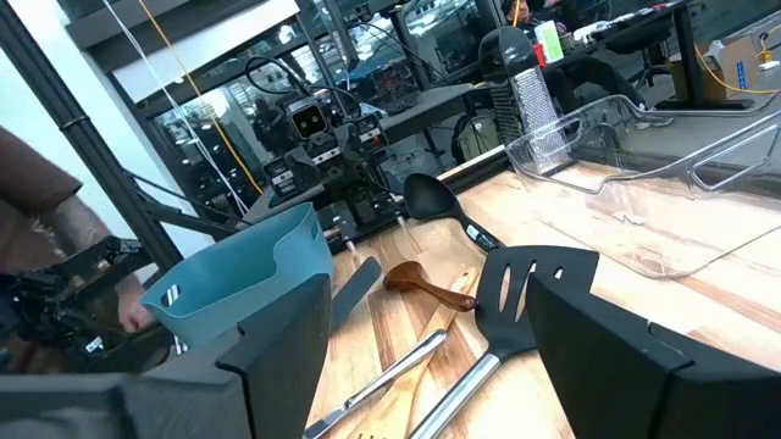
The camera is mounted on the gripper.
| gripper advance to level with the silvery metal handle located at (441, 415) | 13.1 cm |
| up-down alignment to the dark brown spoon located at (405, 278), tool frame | 19.8 cm down |
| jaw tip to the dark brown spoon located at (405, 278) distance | 41.3 cm |
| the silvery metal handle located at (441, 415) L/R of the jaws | right |
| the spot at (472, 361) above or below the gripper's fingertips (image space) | below |
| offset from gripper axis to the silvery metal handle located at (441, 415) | 2.2 cm right, then 18.7 cm down |
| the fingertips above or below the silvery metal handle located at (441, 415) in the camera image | above |
